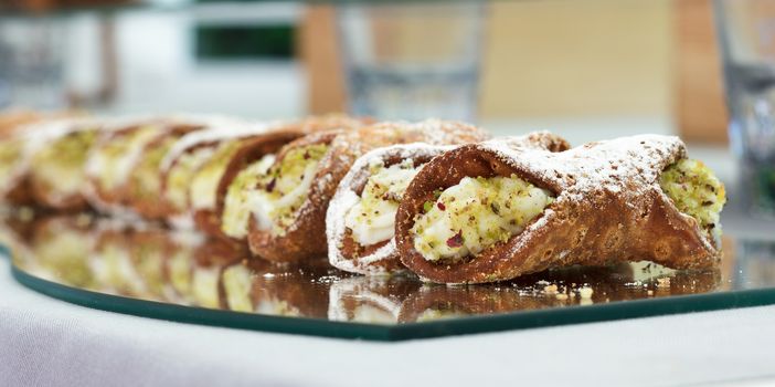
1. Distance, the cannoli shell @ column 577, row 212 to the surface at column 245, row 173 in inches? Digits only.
7.8
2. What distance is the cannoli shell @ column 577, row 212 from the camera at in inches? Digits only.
25.5
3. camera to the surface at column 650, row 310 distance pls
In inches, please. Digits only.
24.1
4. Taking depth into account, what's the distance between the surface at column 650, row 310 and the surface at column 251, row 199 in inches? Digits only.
8.3
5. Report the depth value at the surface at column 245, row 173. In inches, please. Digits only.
31.6
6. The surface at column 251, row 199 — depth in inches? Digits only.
30.3
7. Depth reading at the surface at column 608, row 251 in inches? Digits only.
26.4
